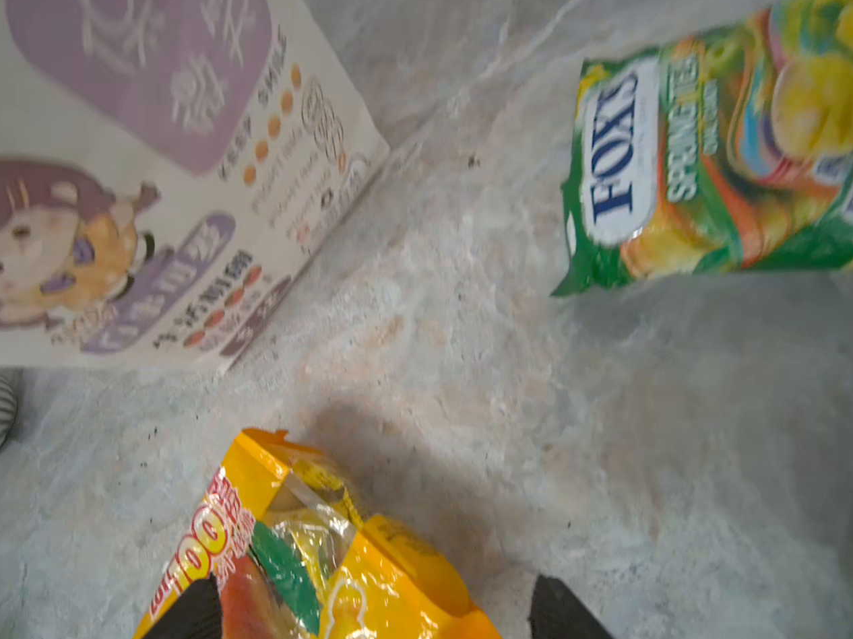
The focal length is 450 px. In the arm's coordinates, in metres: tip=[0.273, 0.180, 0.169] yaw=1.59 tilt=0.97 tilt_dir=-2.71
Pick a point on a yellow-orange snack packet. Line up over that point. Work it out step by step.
Yellow-orange snack packet: pixel (358, 630)
Spot straight below the gripper: (529, 571)
Error right in the picture ≈ -0.058 m
Error up in the picture ≈ -0.020 m
Picture right, in the arm's axes = (cos(yaw), sin(yaw)) = (cos(1.59), sin(1.59)) = (-0.019, 1.000)
Picture up, in the arm's axes = (-sin(yaw), cos(yaw)) = (-1.000, -0.019)
Move = error right * picture right + error up * picture up = -0.058 * (-0.019, 1.000) + (-0.020) * (-1.000, -0.019) = (0.021, -0.058) m
New position = tip + move = (0.273, 0.180) + (0.021, -0.058) = (0.294, 0.122) m
Length of the move = sqrt(0.021^2 + (-0.058)^2) = 0.062 m
Lined up before the move (within 0.02 m)? 0.062 >= 0.02, so no
